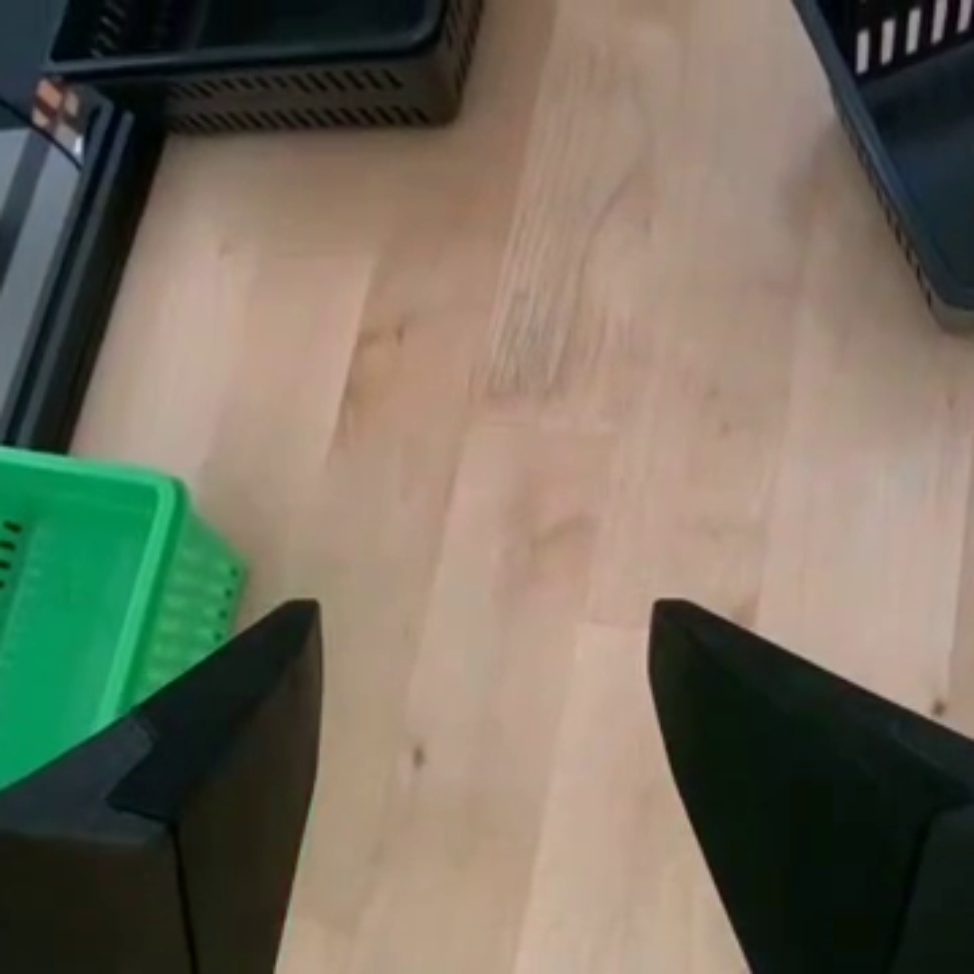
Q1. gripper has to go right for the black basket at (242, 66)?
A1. no

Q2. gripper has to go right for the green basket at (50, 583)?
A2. no

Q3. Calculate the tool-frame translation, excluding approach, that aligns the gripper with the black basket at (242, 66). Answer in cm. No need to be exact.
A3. left 7 cm / up 9 cm

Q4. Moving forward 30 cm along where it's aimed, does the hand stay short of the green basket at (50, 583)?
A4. no

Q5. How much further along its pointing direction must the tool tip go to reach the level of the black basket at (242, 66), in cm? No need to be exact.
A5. around 22 cm

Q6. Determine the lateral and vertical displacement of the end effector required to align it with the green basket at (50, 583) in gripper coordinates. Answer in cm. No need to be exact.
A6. left 14 cm / down 8 cm

